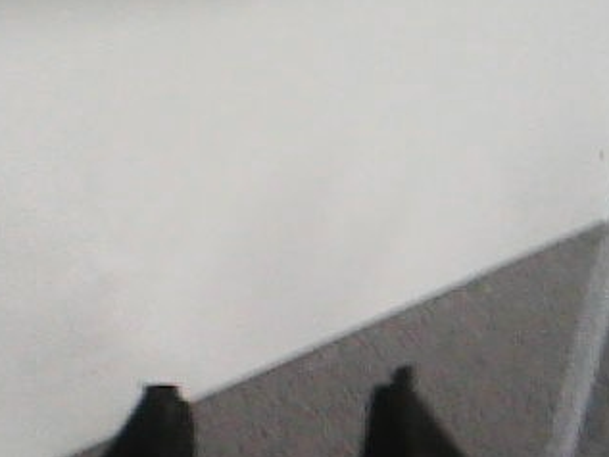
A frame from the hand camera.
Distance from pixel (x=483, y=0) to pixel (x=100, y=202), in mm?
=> Best guess: 247 mm.
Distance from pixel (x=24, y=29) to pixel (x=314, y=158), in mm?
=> Best guess: 181 mm.
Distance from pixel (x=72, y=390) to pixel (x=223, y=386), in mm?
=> Best guess: 102 mm.
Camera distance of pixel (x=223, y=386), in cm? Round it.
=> Looks like 54 cm.
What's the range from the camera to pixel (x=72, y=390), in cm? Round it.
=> Depth: 47 cm.
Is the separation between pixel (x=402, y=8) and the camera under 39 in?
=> Yes.
